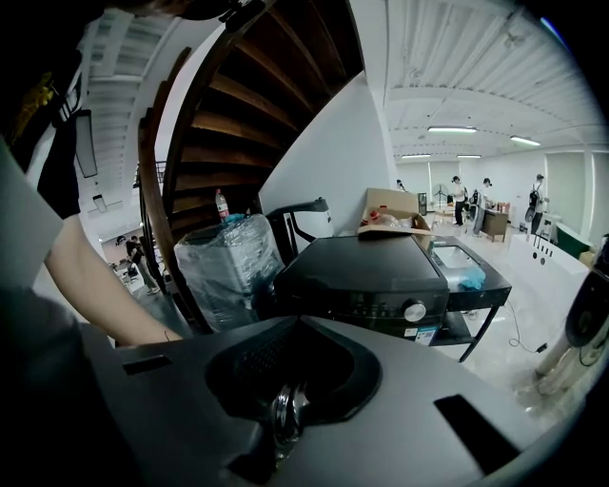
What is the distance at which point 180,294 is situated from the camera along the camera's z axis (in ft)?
3.767

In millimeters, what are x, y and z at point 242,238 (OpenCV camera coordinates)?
(-326, -36, 754)

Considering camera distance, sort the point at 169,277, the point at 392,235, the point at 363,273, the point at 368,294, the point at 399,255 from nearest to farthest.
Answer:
the point at 368,294 < the point at 363,273 < the point at 399,255 < the point at 392,235 < the point at 169,277

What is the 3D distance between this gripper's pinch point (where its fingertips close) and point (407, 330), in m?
0.463

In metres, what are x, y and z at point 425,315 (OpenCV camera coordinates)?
(0.354, 0.201, 0.311)

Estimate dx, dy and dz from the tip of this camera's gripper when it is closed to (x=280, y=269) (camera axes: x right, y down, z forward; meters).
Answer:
(-0.154, 0.132, 0.953)

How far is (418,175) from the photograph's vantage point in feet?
13.350

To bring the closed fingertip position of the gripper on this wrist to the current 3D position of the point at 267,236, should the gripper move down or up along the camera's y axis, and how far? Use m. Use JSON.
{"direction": "up", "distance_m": 0.110}

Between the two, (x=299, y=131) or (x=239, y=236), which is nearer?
(x=239, y=236)

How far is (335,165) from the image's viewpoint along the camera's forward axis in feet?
4.830

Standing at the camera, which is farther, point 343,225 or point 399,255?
point 343,225

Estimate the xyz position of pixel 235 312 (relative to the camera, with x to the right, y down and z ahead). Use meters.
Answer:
(-0.403, 0.411, 0.786)

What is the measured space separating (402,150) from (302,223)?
16.366 ft

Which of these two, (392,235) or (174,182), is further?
(174,182)

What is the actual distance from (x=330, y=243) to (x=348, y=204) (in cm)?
98.4

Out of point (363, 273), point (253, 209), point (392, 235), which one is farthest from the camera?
point (253, 209)

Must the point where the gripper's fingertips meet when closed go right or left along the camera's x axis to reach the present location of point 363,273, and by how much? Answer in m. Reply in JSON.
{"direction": "right", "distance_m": 0.214}

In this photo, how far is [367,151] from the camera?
1308 mm

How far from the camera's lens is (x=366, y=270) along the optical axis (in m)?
0.472

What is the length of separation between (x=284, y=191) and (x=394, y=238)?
1.491m

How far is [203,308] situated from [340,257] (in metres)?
1.048

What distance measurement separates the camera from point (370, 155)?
131.7 cm

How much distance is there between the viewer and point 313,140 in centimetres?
142.1

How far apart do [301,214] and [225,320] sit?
1052mm

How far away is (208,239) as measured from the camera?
2.236ft

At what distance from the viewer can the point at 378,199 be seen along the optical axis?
4.508ft

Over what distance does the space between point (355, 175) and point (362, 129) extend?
511 millimetres
